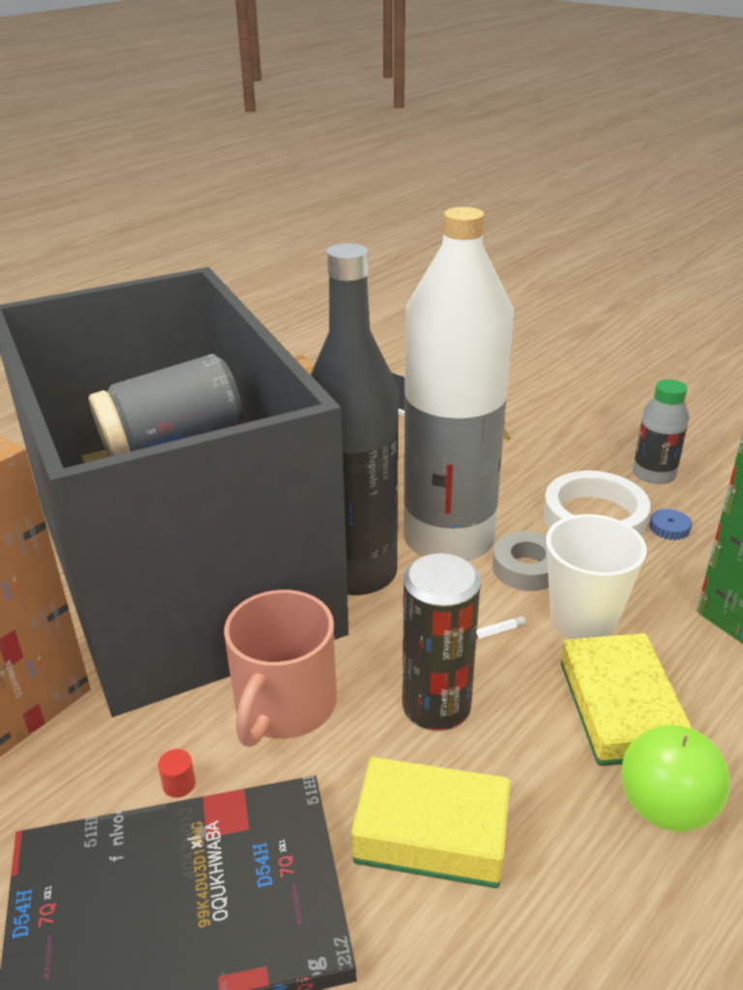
**Question:** Of the two, the can at (439, 640) and the bottle at (662, 433), which one is farther back?
**Answer:** the bottle

**Question:** What's the depth to the cup at (586, 592)?
**Answer:** 71.7 cm

**Question:** How far is the surface at (350, 487) from where the picture was taken?
**Answer:** 74.3 cm

**Question:** Tell me the distance from the viewpoint to the surface at (67, 280).
**Answer:** 141.7 cm

**Question:** Camera-to-surface at (281, 456) range?
**Answer:** 64.2 cm

**Question:** Measured from the camera, is the surface at (116, 86) farther than the surface at (202, 542)? Return a boolean.
**Answer:** true

**Question:** How far off is the can at (439, 640) from the bottle at (662, 433)?
**Answer:** 40.8 cm

**Question:** Quick check: how far is the surface at (116, 86) from the cup at (586, 592)?
**Answer:** 242.1 cm

